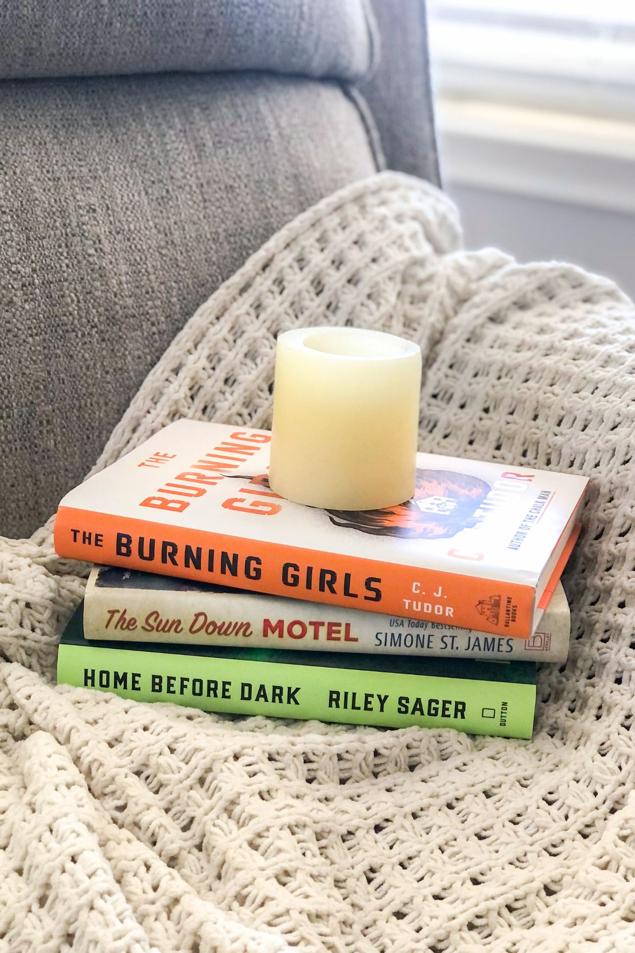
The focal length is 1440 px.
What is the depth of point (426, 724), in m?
0.712
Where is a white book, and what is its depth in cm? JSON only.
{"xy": [289, 623], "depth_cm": 70.1}
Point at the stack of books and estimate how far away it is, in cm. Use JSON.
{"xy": [318, 588], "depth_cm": 68.6}
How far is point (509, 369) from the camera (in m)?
0.832
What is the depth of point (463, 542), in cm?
69.4
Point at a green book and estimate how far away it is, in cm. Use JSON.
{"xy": [308, 683], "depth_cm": 70.4}
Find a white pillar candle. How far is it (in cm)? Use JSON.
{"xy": [345, 417], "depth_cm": 71.0}
